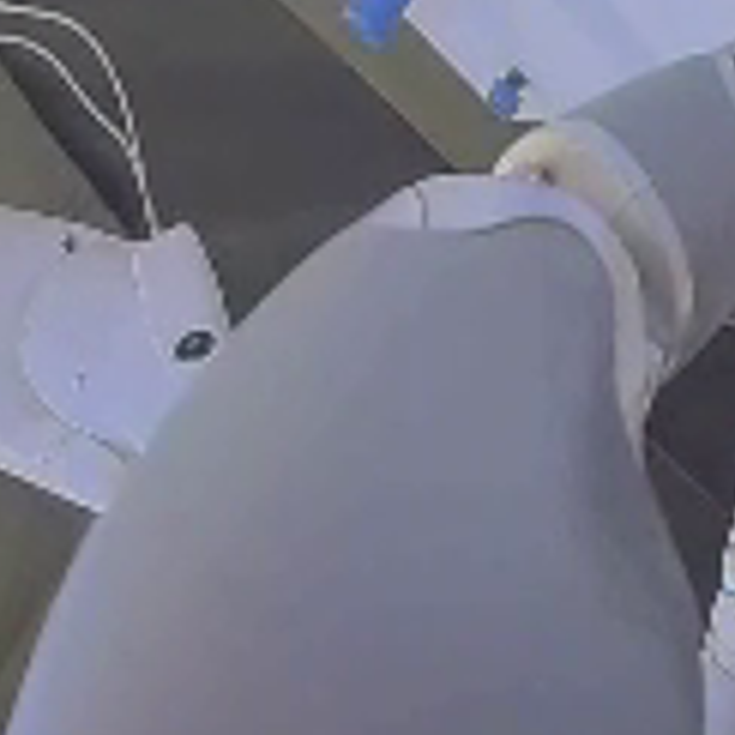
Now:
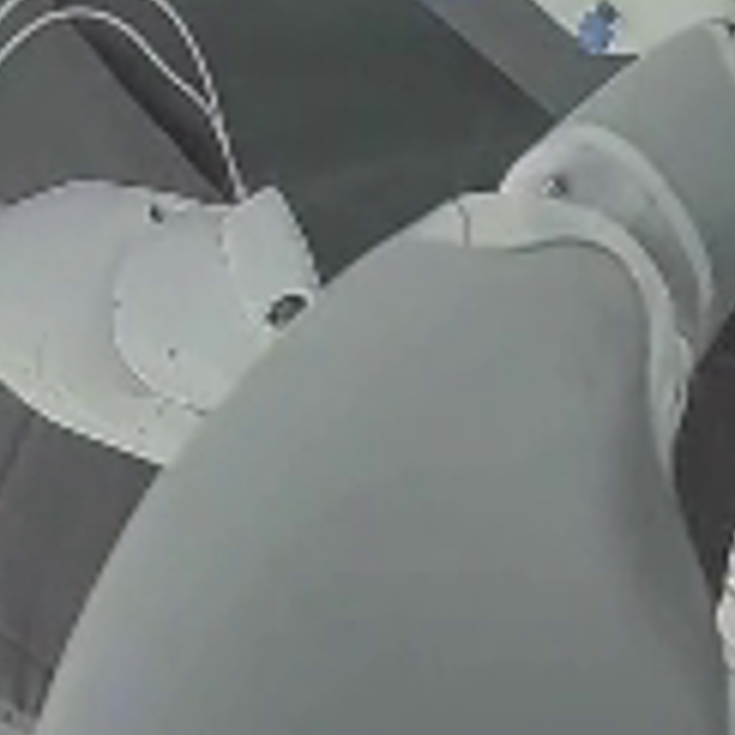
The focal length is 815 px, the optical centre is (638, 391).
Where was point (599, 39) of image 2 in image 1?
[508, 104]
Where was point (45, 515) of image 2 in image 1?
out of view
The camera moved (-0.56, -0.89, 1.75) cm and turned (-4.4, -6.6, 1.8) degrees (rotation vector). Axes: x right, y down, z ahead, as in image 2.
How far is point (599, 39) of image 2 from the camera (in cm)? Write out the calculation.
Match in image 1: (508, 104)
Lens distortion: too large to triangulate
Depth by eye ≈ 31.5 cm
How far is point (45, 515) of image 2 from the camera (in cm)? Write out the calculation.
Match in image 1: out of view, so can't triangulate
Depth by eye ≈ 112.9 cm
